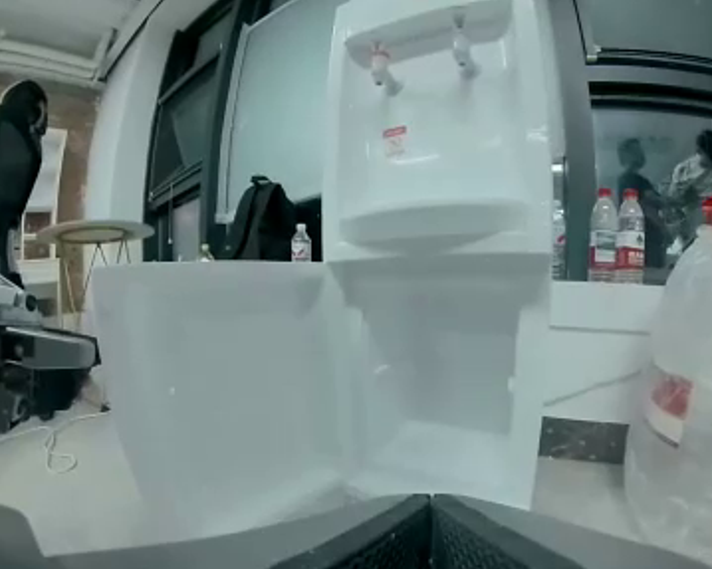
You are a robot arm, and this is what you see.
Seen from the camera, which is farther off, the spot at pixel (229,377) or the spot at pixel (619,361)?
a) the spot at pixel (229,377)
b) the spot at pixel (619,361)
b
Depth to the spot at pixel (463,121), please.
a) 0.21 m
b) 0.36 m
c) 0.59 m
b
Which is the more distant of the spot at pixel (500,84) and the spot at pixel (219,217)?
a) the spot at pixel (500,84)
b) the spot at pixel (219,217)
b
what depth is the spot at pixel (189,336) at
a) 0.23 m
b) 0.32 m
b
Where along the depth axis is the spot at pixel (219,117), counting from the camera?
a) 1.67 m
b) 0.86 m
a
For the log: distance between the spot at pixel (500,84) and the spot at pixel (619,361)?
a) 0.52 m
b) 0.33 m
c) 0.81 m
a
